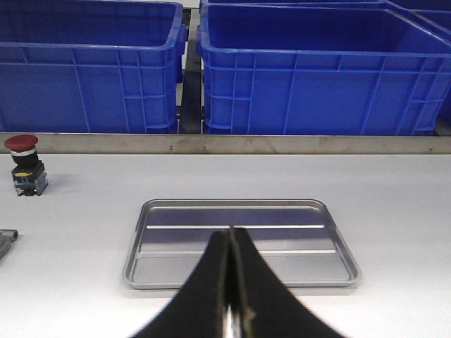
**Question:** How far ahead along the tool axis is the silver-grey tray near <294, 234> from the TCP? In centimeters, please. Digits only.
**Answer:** 25.2

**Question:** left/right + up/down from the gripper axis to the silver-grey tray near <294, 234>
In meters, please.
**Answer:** right 0.082 and down 0.152

